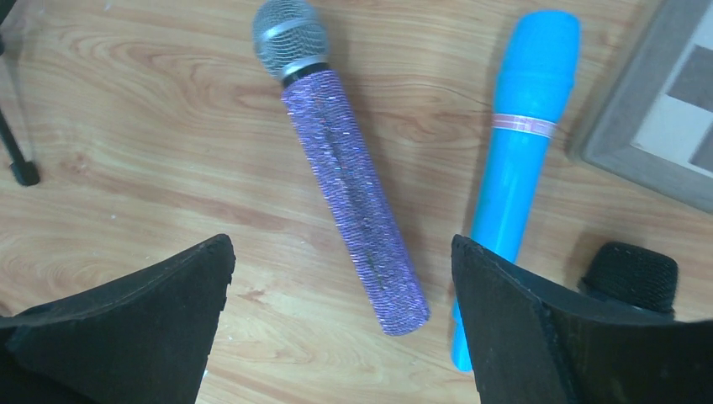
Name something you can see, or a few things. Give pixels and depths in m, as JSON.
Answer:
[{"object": "chessboard", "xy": [664, 110], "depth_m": 0.212}]

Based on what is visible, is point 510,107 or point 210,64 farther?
point 210,64

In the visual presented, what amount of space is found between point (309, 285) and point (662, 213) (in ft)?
0.830

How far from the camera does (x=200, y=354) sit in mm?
118

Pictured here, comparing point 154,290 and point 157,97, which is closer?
point 154,290

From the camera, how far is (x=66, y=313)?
0.227 feet

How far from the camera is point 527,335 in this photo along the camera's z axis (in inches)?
3.19

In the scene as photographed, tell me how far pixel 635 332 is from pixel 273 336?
28.4 centimetres

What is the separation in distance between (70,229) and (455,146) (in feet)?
1.115

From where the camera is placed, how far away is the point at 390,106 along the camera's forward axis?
10.37 inches

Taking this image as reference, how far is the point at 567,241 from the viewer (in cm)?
25.1

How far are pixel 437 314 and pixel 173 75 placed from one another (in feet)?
0.923

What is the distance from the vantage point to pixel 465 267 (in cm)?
12.7

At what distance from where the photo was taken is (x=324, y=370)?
0.291 meters

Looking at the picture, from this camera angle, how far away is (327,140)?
0.773ft

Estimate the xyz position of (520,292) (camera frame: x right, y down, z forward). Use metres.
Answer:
(0.040, 0.022, 0.085)

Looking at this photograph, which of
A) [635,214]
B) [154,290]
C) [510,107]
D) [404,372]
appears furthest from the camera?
[404,372]

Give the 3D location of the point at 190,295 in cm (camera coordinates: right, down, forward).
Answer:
(-5.0, 2.9, 11.1)
